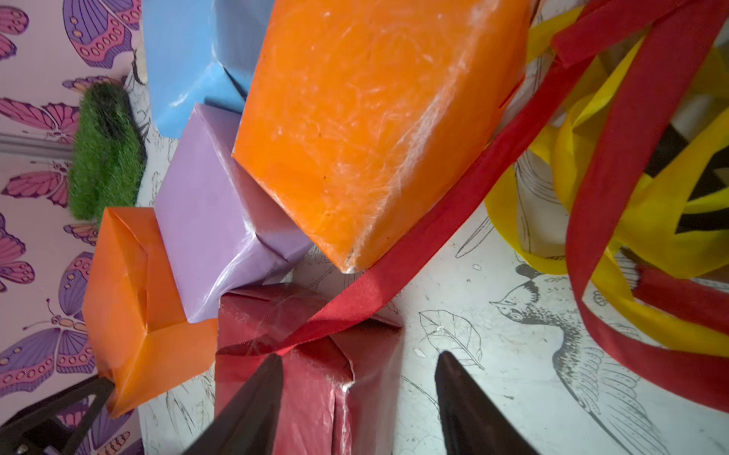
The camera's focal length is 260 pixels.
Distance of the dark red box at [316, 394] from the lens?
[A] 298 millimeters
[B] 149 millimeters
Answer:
[B] 149 millimeters
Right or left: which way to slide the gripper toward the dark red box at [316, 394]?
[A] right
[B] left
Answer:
[B] left
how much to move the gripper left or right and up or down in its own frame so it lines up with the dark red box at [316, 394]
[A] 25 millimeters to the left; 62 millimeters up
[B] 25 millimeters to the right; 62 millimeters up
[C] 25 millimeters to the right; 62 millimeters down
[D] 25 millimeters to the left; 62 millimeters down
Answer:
[D] 25 millimeters to the left; 62 millimeters down
